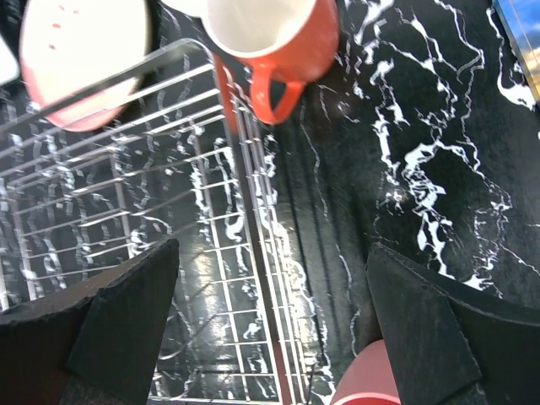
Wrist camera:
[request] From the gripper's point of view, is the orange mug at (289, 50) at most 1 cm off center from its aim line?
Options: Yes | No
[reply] No
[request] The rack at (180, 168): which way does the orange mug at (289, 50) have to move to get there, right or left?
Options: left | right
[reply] left
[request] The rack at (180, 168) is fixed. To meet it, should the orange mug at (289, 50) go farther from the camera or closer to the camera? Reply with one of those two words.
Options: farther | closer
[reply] farther
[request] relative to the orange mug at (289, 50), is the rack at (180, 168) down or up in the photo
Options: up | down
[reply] down
